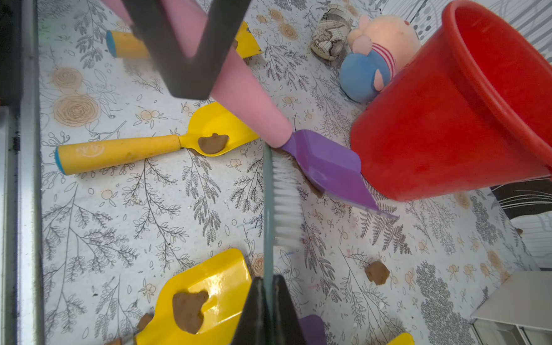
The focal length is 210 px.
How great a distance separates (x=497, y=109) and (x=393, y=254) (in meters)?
0.21

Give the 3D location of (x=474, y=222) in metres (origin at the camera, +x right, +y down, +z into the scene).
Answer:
(0.366, 0.085, 0.404)

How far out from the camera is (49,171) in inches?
7.50

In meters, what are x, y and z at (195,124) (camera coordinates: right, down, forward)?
(-0.100, -0.056, 0.256)

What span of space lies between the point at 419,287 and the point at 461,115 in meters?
0.23

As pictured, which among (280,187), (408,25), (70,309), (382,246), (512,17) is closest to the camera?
(280,187)

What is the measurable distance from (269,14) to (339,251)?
409 mm

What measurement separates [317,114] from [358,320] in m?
0.27

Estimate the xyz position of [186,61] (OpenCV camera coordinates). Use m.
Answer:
(-0.033, -0.038, 0.075)

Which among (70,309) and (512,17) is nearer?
(70,309)

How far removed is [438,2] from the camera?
1.670 ft

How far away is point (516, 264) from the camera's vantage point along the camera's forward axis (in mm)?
408

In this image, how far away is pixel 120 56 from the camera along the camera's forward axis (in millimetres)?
228

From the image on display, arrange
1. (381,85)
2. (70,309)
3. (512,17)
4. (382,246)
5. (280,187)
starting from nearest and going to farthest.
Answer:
(280,187)
(70,309)
(382,246)
(381,85)
(512,17)

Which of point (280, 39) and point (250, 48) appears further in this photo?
point (280, 39)

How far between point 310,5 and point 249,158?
39.4 cm

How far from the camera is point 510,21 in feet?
1.40

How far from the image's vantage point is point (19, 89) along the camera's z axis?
7.93 inches

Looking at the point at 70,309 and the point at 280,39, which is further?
the point at 280,39

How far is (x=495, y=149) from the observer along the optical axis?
198 millimetres

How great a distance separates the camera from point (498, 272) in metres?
0.38

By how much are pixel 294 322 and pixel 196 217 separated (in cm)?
18.3

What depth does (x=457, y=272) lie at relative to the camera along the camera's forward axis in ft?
1.13
